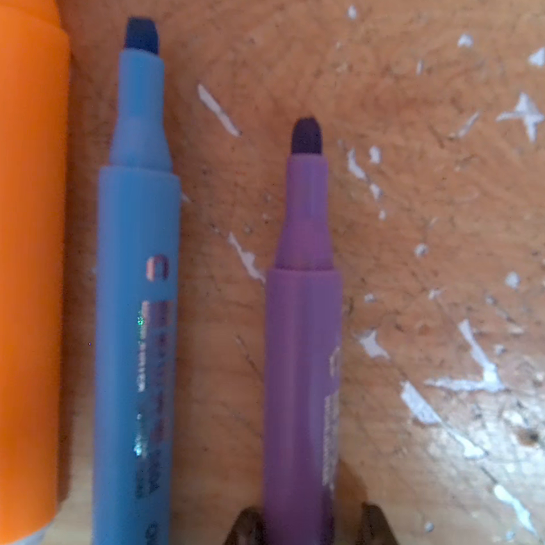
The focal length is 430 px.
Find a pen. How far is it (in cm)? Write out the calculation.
Location: (303, 281)
Opposite edges: (264, 400), (338, 401)
Size in the image = √((338 − 264)² + (401 − 400)²) = 74 px
Real size ≈ 1.4 cm
Depth = focal length × real size ÷ size in the image = 430 × 1.4 ÷ 74 = 8.1 cm
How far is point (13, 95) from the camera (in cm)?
7.6
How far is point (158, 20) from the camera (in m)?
0.086
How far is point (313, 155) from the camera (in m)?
0.082
